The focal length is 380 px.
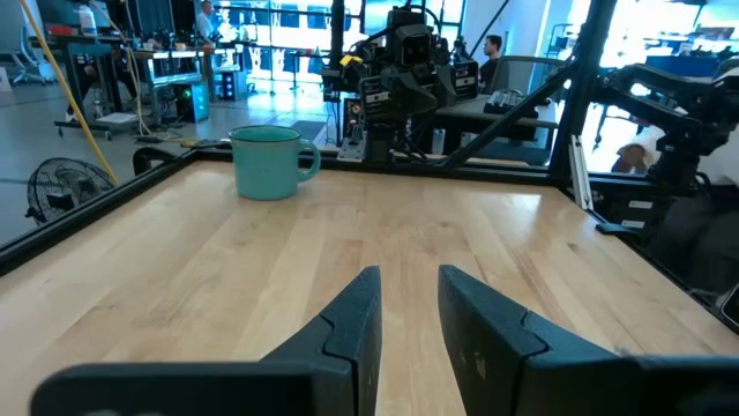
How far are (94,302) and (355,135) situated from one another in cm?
58.1

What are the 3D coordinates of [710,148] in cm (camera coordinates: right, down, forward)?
(61.1, -11.5, 66.9)

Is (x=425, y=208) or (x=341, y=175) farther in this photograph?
(x=341, y=175)

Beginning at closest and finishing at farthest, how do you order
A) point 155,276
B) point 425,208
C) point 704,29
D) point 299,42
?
point 155,276
point 425,208
point 704,29
point 299,42

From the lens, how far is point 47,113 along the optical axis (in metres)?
4.702

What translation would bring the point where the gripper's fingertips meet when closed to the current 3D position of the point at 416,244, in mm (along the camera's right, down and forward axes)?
(47, 23, 380)

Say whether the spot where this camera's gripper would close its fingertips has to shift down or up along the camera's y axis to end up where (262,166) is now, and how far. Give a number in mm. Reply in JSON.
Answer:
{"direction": "up", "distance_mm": 87}

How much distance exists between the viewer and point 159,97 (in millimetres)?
4386

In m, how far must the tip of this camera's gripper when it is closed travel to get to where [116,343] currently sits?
0.301

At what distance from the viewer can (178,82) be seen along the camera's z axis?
434.5 cm

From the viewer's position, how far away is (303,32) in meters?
4.766

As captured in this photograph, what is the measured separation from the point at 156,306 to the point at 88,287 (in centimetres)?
8.1

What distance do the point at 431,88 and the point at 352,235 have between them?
251mm

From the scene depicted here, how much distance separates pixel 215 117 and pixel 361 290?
489.5cm

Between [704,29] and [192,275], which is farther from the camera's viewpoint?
[704,29]

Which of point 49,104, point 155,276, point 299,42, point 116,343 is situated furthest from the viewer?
point 49,104

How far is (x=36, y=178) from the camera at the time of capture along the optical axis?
158.6 cm

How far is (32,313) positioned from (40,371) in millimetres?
81

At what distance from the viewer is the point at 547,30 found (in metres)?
3.005

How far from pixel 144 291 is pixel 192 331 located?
85 mm

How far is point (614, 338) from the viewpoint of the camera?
343 millimetres

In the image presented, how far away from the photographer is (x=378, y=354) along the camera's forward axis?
3.48 inches

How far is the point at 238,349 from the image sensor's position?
0.303m

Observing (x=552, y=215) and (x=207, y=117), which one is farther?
(x=207, y=117)

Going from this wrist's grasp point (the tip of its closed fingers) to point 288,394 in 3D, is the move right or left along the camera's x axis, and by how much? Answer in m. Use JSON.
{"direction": "left", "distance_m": 0.018}

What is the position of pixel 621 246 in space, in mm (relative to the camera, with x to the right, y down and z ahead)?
(351, 49, 522)

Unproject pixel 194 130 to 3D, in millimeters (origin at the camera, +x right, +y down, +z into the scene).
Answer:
(-1934, -892, 4036)
